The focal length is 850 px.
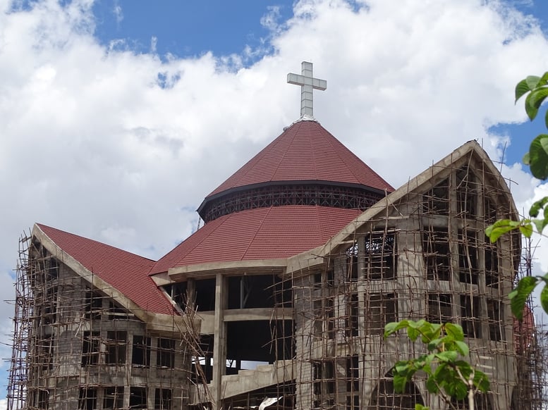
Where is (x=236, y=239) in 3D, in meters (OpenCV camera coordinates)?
(-1.70, 1.55, 38.78)

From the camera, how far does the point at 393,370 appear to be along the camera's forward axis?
960 cm

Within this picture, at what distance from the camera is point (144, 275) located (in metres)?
40.5

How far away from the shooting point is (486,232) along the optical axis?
8977 millimetres

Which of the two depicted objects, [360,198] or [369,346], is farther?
[360,198]

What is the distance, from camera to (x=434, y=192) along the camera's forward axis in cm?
3453

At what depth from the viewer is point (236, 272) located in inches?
1433

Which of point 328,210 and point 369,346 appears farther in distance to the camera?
point 328,210

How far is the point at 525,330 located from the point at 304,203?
38.4 feet

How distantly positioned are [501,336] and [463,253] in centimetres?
346

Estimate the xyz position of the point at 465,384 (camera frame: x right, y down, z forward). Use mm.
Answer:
(1959, 1839, 8750)

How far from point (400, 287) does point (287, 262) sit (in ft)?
18.1

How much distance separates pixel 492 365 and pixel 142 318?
1437 centimetres

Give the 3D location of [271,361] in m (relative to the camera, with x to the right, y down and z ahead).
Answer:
(-0.15, 8.08, 44.19)

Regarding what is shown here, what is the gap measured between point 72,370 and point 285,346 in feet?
29.9

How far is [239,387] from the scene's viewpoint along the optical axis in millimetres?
34969

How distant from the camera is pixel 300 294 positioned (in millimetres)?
35344

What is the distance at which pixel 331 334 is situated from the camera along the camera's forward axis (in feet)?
112

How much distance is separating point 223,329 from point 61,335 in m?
6.87

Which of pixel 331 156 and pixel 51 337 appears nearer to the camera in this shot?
pixel 51 337

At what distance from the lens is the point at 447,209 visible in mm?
34188
